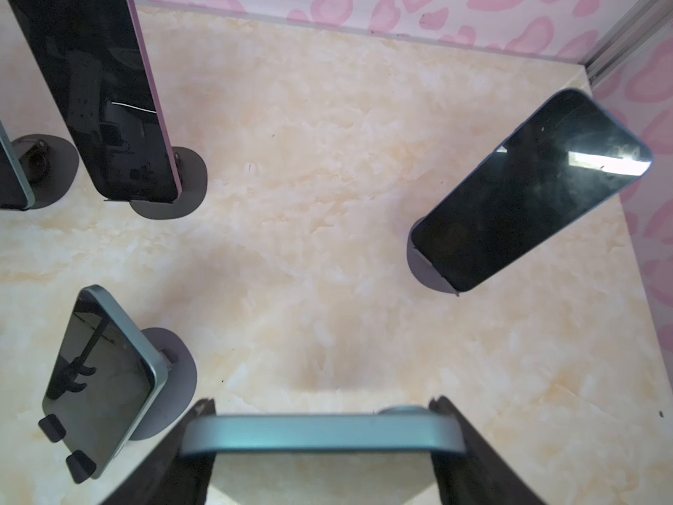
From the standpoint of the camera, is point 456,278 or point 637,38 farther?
point 637,38

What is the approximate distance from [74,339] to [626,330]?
1.665 feet

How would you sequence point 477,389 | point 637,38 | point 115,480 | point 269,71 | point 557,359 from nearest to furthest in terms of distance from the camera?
1. point 115,480
2. point 477,389
3. point 557,359
4. point 269,71
5. point 637,38

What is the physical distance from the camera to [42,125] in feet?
0.962

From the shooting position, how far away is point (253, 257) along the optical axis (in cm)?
28.8

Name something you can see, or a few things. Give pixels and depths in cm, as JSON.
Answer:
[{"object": "teal-edged phone", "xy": [321, 432], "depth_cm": 6.2}]

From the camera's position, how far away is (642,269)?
0.403 meters

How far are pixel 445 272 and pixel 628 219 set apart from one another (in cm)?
35.8

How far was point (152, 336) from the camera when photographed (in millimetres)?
252

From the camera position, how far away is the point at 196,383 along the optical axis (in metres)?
0.247

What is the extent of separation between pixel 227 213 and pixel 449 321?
0.843 feet

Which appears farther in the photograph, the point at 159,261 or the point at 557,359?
the point at 557,359

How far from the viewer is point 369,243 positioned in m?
0.312

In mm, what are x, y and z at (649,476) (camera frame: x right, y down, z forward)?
(297, 200, 288)

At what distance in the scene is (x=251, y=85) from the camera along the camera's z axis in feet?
1.141

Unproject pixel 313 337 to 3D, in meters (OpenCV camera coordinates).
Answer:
(-0.023, 0.077, 0.274)

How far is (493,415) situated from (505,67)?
42.7 centimetres

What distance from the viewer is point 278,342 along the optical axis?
0.877 feet
